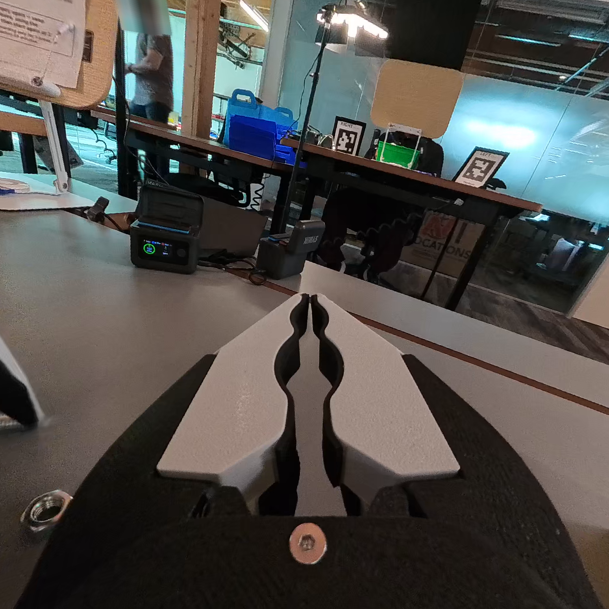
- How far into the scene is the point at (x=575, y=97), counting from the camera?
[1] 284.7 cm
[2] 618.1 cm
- 1
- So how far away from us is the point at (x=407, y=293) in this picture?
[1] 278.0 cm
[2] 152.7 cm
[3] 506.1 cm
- 1
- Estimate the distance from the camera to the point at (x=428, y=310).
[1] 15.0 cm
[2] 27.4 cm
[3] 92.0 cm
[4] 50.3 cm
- 4
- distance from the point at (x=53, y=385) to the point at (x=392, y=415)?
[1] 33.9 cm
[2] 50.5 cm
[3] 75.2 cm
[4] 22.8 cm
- 4
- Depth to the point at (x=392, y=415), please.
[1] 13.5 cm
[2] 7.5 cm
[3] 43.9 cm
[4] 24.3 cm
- 2
